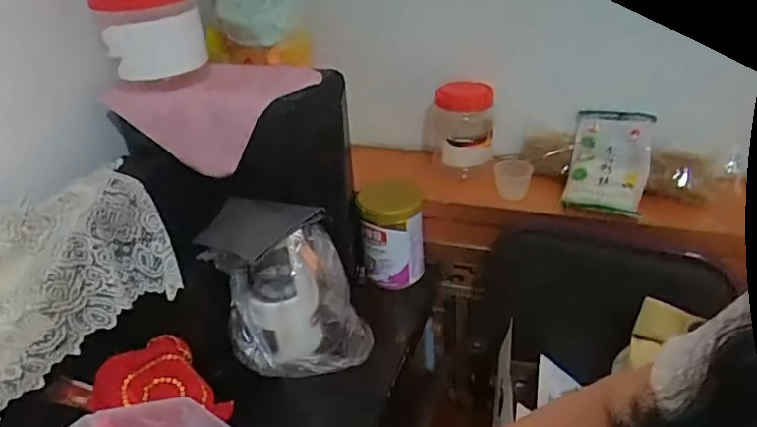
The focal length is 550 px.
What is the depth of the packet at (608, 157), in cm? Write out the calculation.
Edge pixels: (618, 111), (601, 213)
True size ≈ 21.4 cm
Size in the image = √((618 − 601)² + (213 − 111)²) = 103 px
Distance = focal length × true size / size in the image = 550 × 21.4 / 103 = 114.3 cm
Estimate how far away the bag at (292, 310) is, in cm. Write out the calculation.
Edge pixels: (296, 230), (356, 366)
True size ≈ 25.1 cm
Size in the image = √((356 − 296)² + (366 − 230)²) = 149 px
Distance = focal length × true size / size in the image = 550 × 25.1 / 149 = 92.7 cm
